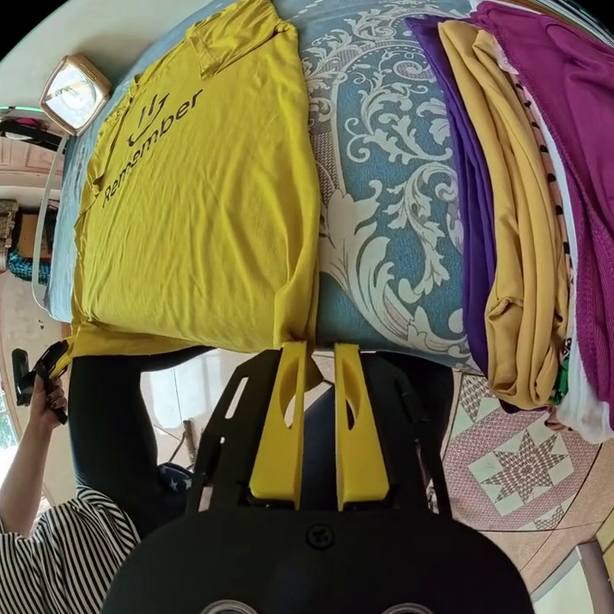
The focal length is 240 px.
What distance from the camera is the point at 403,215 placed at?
6.22 inches

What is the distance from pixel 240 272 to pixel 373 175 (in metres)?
0.137

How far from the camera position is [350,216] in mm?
174

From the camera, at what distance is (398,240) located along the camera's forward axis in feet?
0.517

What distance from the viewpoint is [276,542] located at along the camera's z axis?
3.5cm

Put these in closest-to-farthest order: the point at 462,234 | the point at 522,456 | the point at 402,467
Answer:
the point at 402,467, the point at 462,234, the point at 522,456

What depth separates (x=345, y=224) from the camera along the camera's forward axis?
0.175 m

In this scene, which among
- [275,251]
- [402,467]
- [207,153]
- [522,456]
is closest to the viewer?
[402,467]

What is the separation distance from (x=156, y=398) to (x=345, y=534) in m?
1.609

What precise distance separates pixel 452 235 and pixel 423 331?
70 millimetres

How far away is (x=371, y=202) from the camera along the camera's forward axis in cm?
16.8

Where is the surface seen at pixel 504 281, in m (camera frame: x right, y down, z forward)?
(0.104, -0.018, 0.102)

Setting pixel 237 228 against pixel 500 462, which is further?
pixel 500 462

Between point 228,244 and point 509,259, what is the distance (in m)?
0.219

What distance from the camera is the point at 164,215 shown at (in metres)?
0.278

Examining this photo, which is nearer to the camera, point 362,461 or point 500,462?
point 362,461

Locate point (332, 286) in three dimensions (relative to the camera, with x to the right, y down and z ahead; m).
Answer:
(0.019, -0.015, 0.177)

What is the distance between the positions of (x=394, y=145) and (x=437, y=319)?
139 mm

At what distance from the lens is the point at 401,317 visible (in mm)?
158

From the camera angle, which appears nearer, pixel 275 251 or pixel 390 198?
pixel 390 198

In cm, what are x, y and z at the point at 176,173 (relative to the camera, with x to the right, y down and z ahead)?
(-17.3, -18.4, 27.6)

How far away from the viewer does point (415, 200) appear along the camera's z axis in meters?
0.155

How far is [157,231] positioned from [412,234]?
30.1cm
